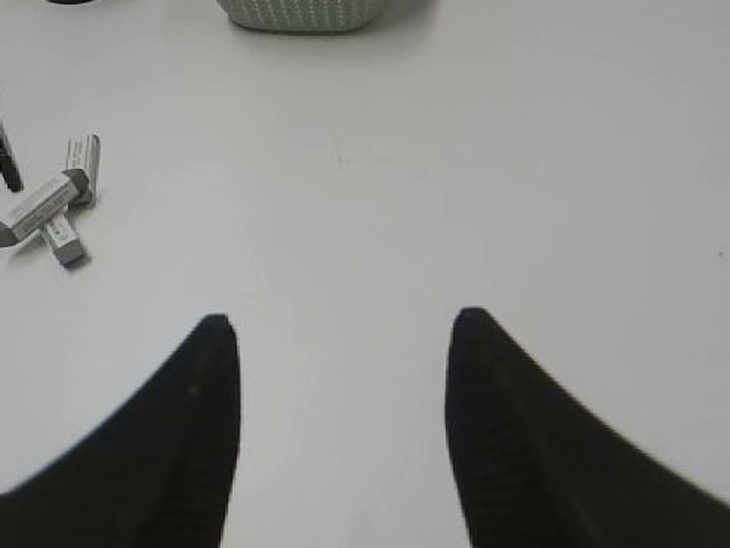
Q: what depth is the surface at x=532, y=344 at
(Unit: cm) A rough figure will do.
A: 37cm
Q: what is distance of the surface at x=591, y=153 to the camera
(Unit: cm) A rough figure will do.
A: 44cm
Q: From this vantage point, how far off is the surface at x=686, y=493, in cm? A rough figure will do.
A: 7cm
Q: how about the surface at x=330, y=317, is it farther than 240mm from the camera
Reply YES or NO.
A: YES
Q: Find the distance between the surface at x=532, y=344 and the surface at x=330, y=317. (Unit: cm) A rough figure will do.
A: 10cm
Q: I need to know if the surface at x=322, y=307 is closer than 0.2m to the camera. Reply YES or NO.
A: NO
